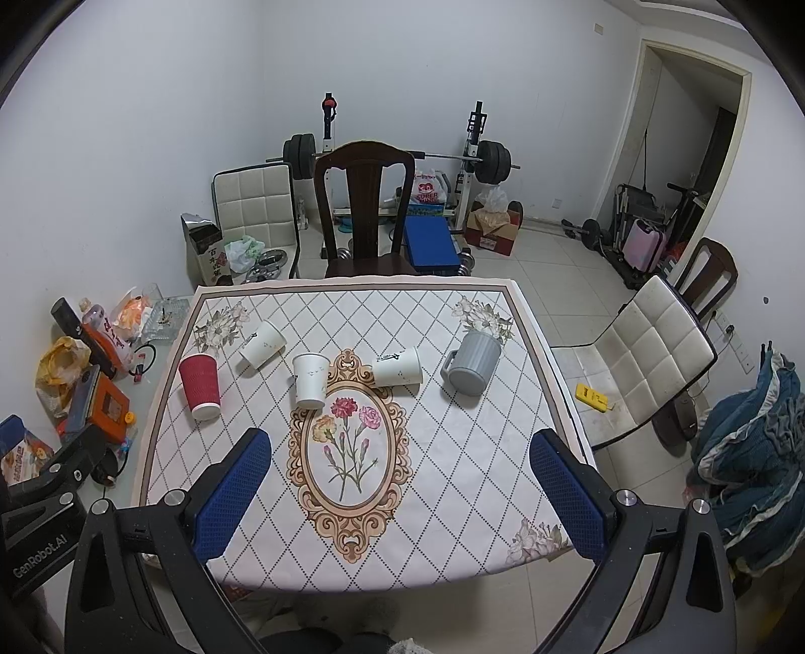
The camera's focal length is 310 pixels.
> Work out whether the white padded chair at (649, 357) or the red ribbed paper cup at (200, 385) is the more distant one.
the white padded chair
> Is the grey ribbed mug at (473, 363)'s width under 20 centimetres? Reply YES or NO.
YES
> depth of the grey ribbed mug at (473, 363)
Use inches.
21.8 inches
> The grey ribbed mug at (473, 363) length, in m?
0.130 metres
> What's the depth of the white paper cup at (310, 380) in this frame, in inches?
20.8 inches
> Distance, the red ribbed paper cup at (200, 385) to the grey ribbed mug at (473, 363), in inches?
20.2 inches
